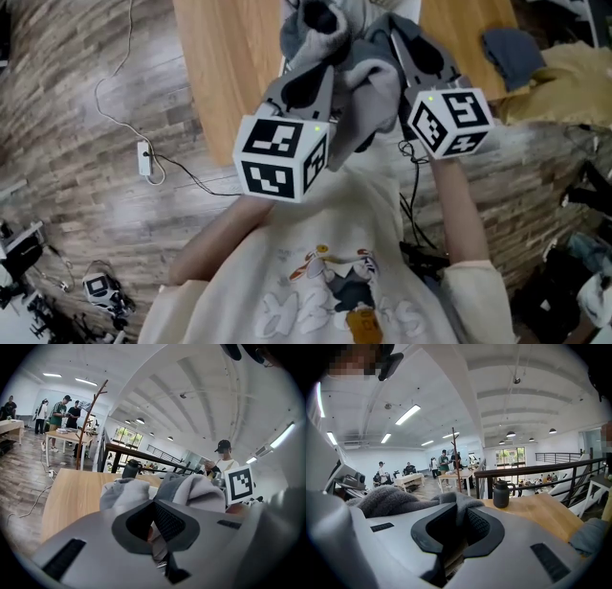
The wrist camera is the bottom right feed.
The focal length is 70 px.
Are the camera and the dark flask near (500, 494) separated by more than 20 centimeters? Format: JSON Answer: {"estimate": true}
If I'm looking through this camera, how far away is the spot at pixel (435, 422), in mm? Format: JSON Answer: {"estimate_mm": 3590}
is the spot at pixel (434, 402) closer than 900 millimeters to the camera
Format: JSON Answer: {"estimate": false}
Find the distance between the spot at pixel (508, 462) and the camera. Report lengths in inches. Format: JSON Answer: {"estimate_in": 216.0}
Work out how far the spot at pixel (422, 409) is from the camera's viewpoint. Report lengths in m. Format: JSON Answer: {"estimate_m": 2.355}
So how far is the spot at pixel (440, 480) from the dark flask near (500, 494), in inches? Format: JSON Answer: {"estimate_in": 73.8}
